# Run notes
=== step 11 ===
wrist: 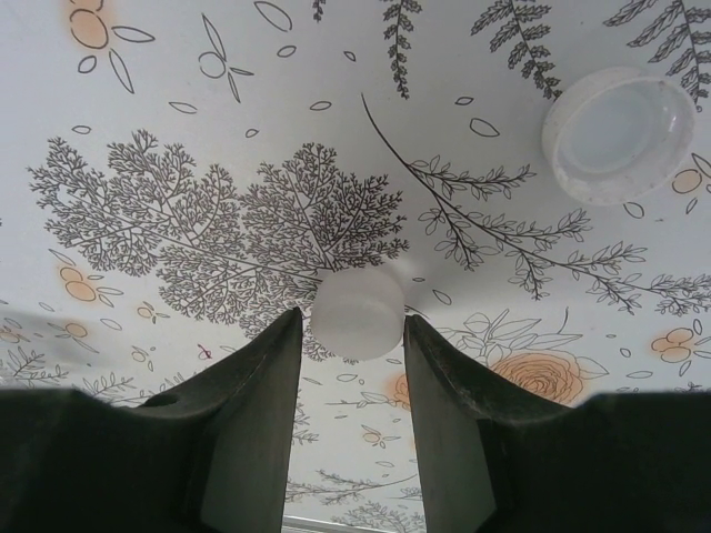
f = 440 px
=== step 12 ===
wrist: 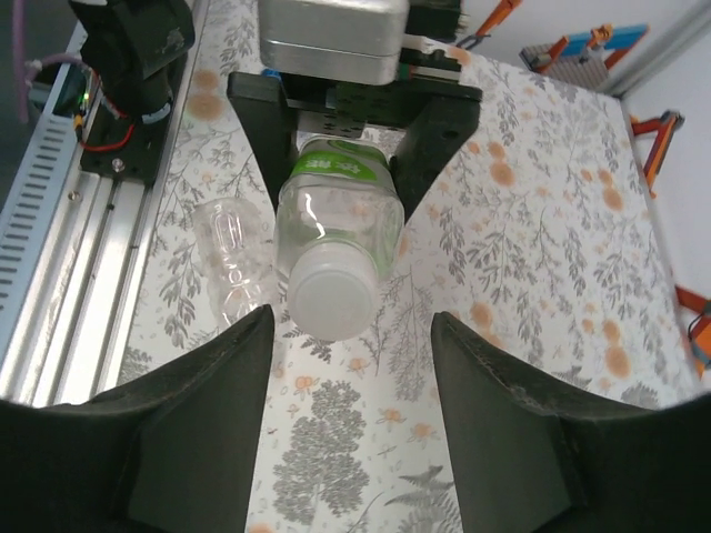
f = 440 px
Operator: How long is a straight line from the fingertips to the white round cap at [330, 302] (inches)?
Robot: 0.4
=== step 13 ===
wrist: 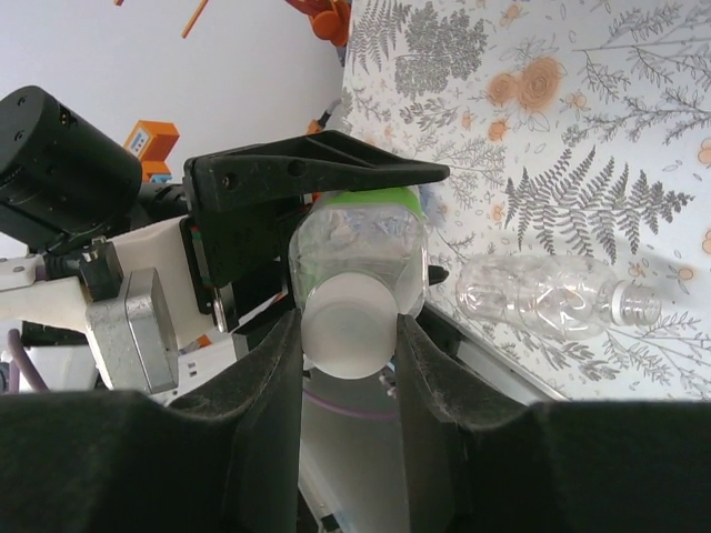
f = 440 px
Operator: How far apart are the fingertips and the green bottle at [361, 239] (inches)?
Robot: 1.7
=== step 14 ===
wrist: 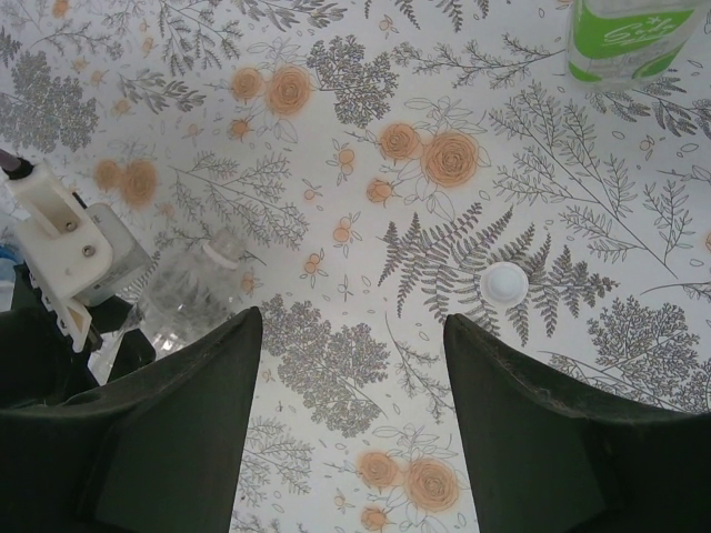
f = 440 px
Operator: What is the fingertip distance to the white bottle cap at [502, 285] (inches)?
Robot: 7.0
